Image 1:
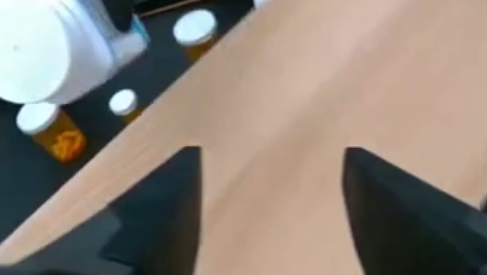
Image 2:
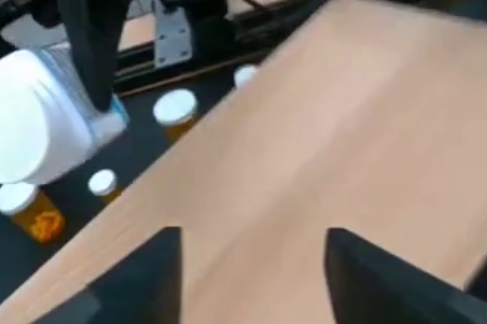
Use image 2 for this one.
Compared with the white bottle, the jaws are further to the right in the image.
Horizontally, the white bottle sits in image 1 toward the left.
